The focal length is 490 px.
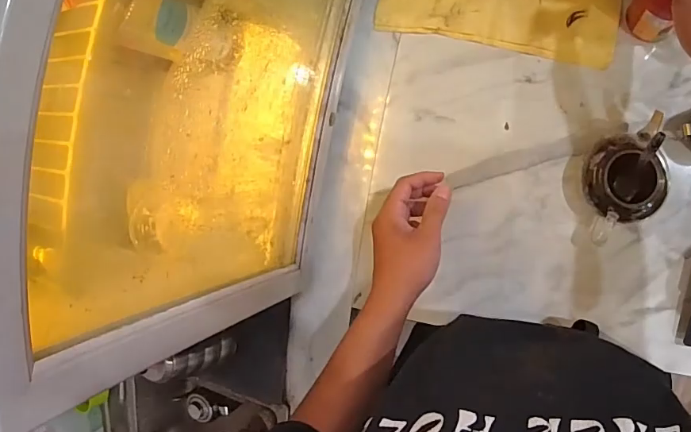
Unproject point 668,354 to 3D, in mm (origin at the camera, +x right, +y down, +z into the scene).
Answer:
(402, 170, 498)

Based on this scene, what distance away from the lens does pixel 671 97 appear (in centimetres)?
49.5

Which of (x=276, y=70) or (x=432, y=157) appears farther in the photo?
(x=432, y=157)

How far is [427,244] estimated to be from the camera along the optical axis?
0.474 meters

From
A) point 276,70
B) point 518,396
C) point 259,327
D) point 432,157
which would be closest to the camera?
point 518,396

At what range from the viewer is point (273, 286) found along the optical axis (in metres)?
0.543

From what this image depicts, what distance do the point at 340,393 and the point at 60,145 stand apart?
34.4 centimetres

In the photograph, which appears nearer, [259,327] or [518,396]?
[518,396]

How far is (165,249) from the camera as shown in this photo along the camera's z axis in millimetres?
551

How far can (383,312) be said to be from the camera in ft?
1.505

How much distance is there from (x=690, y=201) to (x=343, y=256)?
0.452m

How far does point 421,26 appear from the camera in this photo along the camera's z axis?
0.590 m

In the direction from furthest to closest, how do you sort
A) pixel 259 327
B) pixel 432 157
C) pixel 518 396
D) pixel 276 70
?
1. pixel 259 327
2. pixel 432 157
3. pixel 276 70
4. pixel 518 396

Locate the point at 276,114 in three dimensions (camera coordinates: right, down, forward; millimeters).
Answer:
(-73, -103, 488)

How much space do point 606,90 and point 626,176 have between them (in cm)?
11.1

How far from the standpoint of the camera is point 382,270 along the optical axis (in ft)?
1.596

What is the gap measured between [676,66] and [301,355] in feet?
2.091

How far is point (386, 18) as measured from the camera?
1.987ft

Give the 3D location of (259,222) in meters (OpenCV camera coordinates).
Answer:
(-0.091, 0.005, 0.511)

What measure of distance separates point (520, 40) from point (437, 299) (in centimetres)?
34.4

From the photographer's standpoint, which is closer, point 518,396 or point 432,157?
point 518,396

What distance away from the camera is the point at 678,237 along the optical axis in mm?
496

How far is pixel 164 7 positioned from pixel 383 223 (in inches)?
13.25
